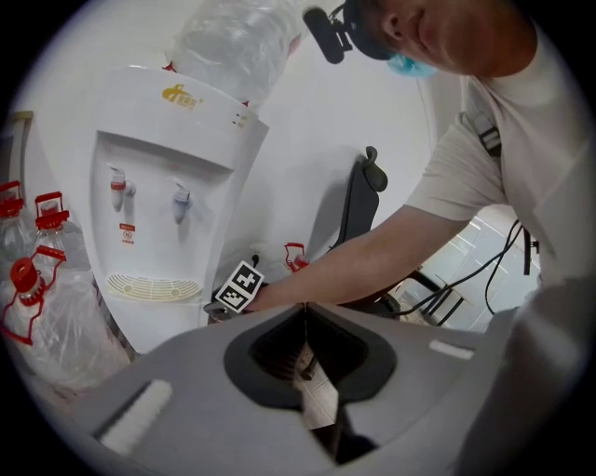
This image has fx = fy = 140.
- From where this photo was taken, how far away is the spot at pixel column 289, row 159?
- Approximately 537 millimetres
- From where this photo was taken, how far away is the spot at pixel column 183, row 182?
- Approximately 184 millimetres
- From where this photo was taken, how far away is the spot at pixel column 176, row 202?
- Approximately 194 millimetres
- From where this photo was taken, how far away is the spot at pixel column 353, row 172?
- Approximately 572 millimetres
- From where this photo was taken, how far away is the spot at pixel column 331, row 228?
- Approximately 923 millimetres
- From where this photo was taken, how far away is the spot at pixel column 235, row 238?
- Approximately 603 millimetres
